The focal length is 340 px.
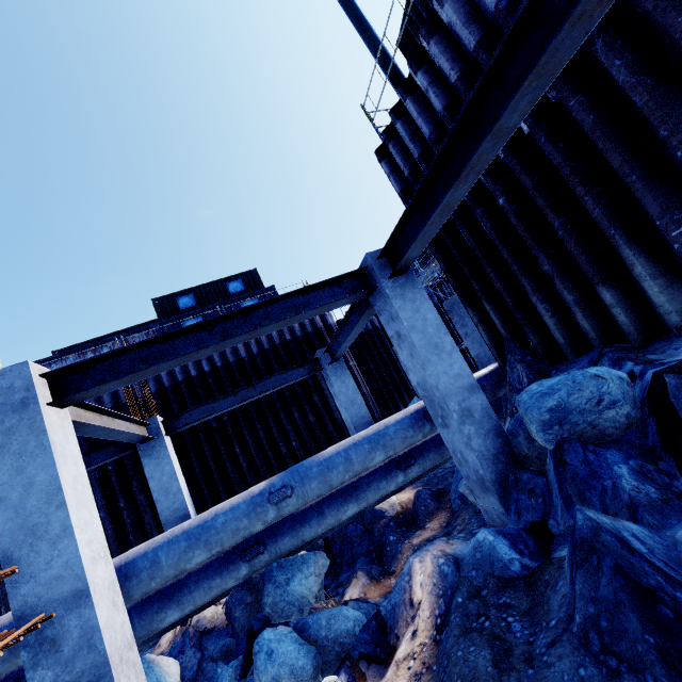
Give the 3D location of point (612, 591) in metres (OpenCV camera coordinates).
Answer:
(1.63, 1.50, 2.04)

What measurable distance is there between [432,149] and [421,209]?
3.44 meters

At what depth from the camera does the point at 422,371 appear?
498 centimetres

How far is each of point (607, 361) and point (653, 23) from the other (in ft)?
11.8

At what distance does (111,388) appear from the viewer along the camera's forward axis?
13.8 feet

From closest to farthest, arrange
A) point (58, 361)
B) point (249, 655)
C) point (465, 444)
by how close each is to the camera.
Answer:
point (465, 444) → point (249, 655) → point (58, 361)

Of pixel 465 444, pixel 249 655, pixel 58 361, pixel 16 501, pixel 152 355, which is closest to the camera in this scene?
pixel 16 501

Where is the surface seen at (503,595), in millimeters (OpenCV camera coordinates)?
(1443, 2256, 3027)

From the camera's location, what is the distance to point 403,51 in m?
8.66

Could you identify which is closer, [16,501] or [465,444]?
[16,501]

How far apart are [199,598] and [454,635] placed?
176 inches

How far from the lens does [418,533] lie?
6730 mm

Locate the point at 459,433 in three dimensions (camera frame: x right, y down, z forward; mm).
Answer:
(1631, 1265, 4680)

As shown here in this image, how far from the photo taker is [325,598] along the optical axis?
6.21 metres

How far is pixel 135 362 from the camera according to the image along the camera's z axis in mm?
4277

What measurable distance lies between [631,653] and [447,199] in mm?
3678

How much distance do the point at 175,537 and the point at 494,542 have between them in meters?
4.59

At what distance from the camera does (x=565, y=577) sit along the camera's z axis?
104 inches

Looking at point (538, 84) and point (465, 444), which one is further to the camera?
point (465, 444)

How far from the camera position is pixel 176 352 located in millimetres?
4426

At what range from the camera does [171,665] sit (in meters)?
5.38

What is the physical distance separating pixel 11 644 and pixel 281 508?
11.2 ft

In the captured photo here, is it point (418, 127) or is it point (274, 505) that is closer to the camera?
point (274, 505)
